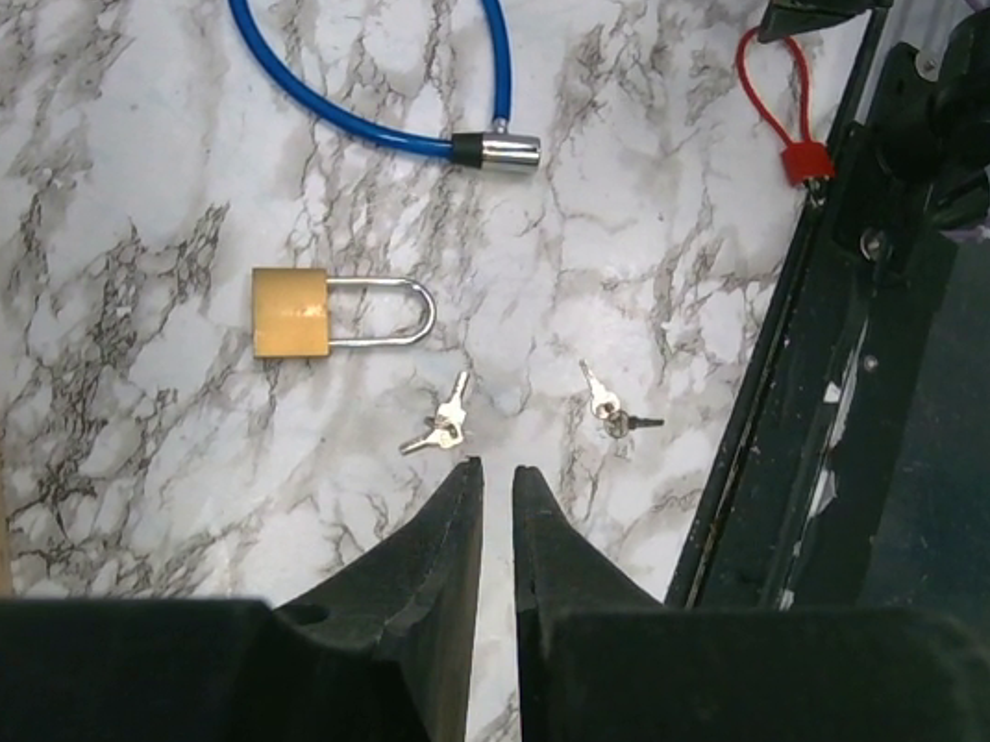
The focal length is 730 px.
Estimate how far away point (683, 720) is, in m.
0.031
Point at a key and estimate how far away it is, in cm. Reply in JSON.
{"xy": [604, 402], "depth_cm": 51.3}
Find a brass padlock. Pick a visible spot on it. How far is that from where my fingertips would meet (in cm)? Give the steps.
Where the fingertips would meet: at (497, 485), depth: about 14.9 cm
Brass padlock: at (291, 315), depth: about 45.0 cm
Forward = object depth - fingertip depth = 45.0 - 14.9 = 30.1 cm
Right of the fingertips: about -14.1 cm
Down from the fingertips: about -6.7 cm
Distance = sqrt(forward^2 + right^2 + down^2) = sqrt(30.1^2 + (-14.1)^2 + (-6.7)^2) = 33.9 cm
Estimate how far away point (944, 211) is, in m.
0.613
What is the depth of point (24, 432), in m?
0.416
